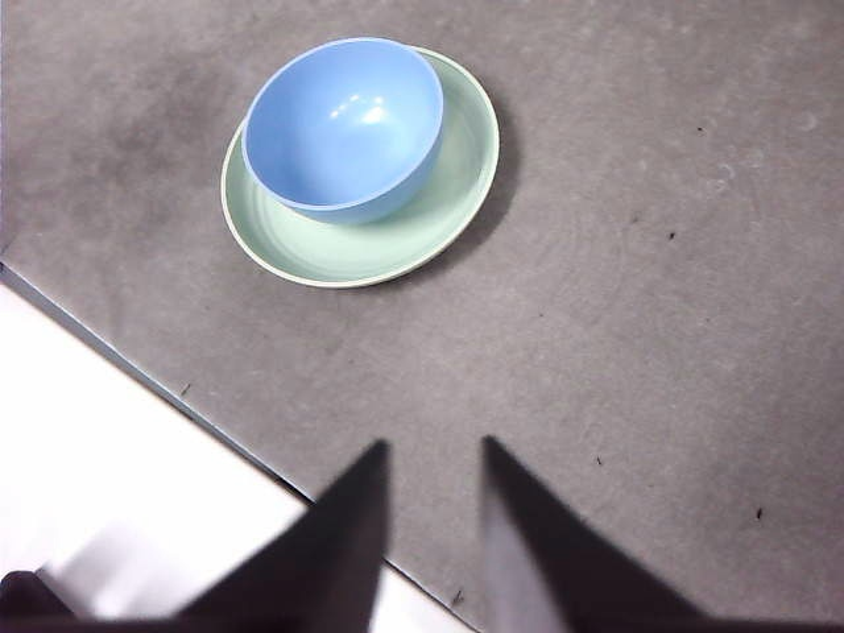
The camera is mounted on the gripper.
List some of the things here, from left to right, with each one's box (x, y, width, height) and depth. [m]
light green plate: [222, 49, 276, 238]; 0.424 m
blue bowl: [243, 38, 200, 186]; 0.435 m

